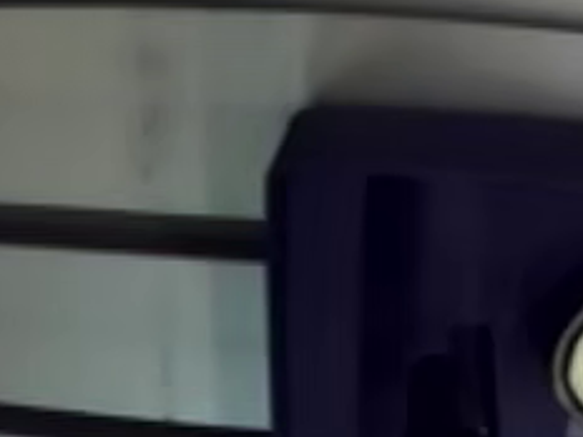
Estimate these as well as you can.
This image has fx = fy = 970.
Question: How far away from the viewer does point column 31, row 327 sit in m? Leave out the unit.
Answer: 0.204

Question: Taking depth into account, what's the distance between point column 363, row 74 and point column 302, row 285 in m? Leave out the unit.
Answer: 0.041

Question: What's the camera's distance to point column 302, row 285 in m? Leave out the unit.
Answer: 0.155

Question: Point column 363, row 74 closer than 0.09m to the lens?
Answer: no

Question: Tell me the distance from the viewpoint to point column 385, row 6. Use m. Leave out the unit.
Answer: 0.169

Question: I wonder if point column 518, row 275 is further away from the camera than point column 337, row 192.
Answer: yes

